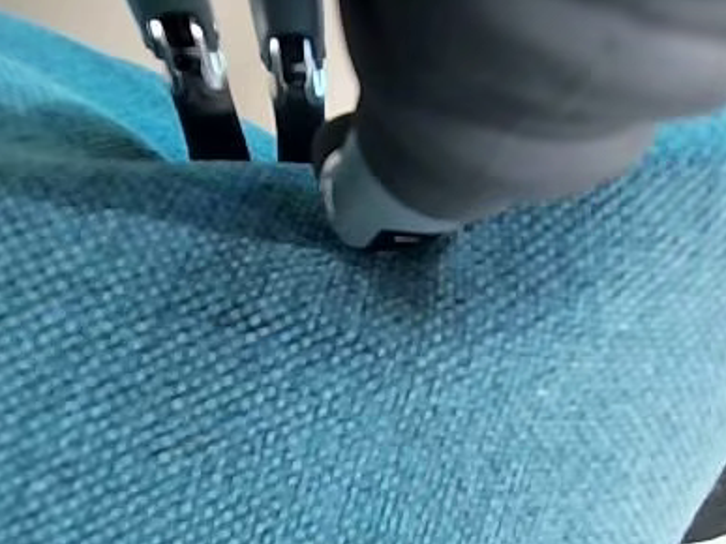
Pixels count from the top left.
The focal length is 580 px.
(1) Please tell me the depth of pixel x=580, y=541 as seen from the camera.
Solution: 122mm
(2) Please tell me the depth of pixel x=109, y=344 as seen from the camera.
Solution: 106mm
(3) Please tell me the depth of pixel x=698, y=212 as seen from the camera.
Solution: 116mm
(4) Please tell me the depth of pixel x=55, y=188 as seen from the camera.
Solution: 108mm
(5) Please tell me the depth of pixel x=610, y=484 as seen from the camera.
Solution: 122mm
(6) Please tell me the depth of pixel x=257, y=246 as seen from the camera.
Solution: 110mm
